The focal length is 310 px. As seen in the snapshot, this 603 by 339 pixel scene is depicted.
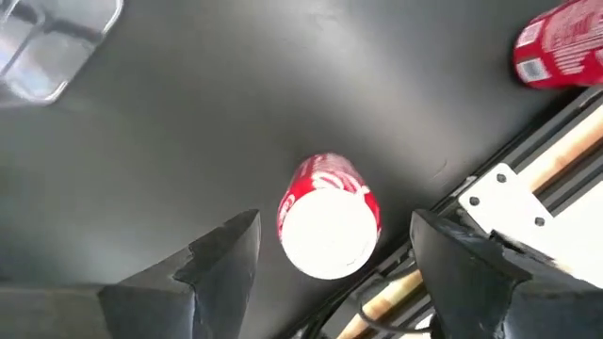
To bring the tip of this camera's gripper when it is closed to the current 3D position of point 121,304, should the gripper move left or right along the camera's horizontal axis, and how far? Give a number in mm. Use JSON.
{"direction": "left", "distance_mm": 34}

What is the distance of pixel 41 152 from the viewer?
0.30m

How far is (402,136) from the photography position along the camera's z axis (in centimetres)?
28.2

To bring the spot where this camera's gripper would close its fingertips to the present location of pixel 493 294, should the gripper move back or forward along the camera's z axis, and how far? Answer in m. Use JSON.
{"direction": "back", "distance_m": 0.042}

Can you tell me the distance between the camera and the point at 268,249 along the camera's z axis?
0.31 metres

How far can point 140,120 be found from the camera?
0.29 meters

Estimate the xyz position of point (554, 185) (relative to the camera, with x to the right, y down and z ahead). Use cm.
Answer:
(22.1, 1.2, 27.2)

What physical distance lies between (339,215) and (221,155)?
165 millimetres

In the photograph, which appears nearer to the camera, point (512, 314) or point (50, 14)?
point (512, 314)

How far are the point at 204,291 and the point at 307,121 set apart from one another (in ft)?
0.77

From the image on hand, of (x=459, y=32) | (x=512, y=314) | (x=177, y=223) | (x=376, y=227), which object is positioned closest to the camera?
(x=512, y=314)

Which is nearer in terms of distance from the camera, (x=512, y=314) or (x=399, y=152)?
(x=512, y=314)

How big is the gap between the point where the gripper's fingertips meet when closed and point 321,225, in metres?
0.06

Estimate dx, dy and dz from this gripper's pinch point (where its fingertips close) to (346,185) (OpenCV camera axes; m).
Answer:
(0.012, -0.011, 0.066)

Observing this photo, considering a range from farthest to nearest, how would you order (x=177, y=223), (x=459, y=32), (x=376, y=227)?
(x=177, y=223)
(x=459, y=32)
(x=376, y=227)

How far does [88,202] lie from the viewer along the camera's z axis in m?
0.31

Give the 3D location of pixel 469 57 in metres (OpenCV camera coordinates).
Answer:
(0.143, -0.101, 0.268)

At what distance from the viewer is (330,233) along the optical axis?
16.9 centimetres

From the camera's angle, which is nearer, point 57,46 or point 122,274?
point 57,46

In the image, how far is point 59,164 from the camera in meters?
0.30

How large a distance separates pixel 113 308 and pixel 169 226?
0.30 m

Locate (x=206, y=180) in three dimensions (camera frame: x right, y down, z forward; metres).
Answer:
(-0.098, 0.008, 0.298)

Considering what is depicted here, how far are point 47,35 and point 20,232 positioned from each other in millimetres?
201

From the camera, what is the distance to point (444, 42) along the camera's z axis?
0.27 m

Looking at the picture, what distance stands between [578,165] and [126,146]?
0.42m

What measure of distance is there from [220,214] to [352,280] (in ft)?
0.48

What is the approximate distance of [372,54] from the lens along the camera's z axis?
0.27 metres
